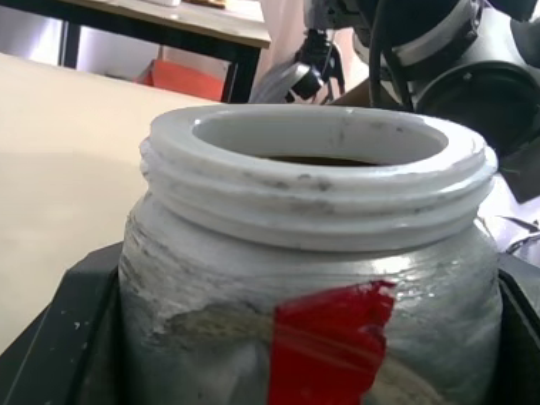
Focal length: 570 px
How far into the scene is the point at <107, 284>, counting from the camera?
around 7.3 centimeters
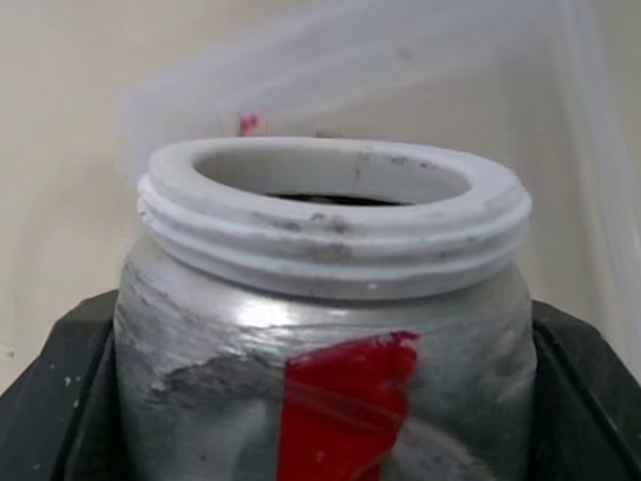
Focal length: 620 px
How far into the scene is the point at <145, 341>, counting from the camera?
around 6.5 centimeters
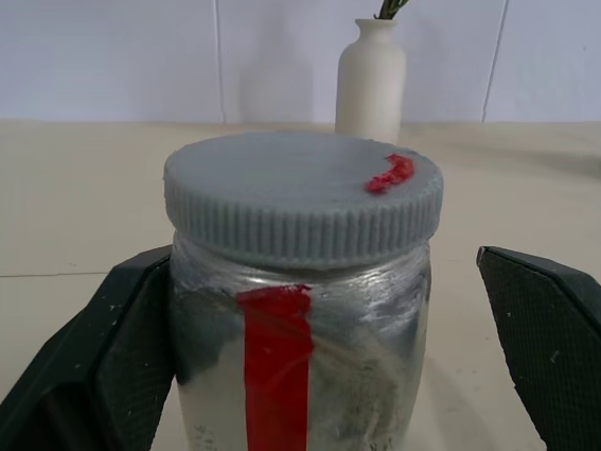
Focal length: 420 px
How far into the scene is the point at <554, 339>, counting from the camera?
around 6.9 centimeters
